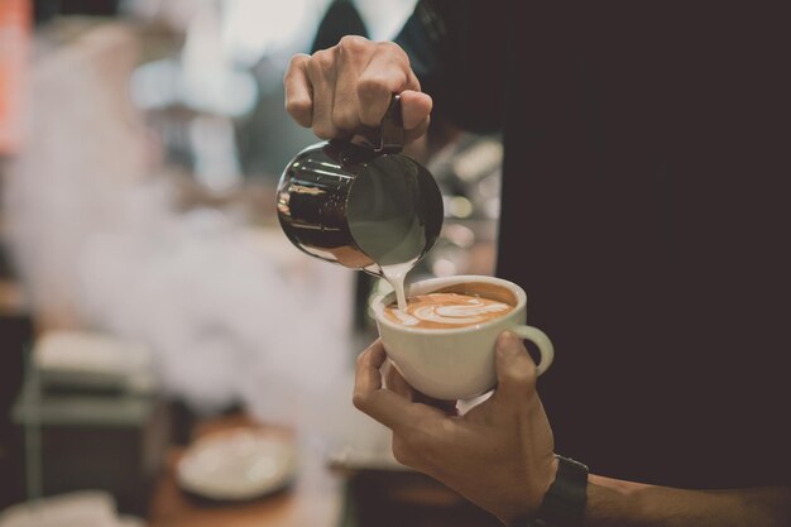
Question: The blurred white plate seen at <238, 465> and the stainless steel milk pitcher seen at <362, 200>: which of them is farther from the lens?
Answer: the blurred white plate

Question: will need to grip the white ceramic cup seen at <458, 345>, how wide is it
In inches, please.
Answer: 3.8 in

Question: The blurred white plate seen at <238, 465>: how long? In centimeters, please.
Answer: 14.6 cm

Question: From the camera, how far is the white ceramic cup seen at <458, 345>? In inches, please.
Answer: 21.2 in

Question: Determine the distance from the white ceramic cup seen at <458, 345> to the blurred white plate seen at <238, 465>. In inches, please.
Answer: 24.5 in

